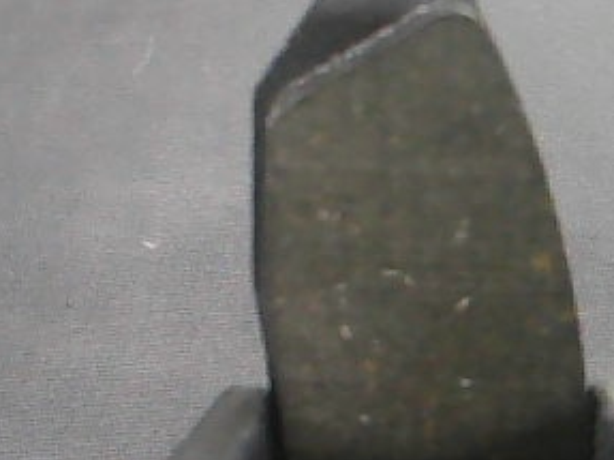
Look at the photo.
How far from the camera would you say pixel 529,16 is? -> Around 0.652 m
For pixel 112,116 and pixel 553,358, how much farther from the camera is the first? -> Around 0.468 m
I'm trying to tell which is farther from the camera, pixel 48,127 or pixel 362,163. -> Pixel 48,127
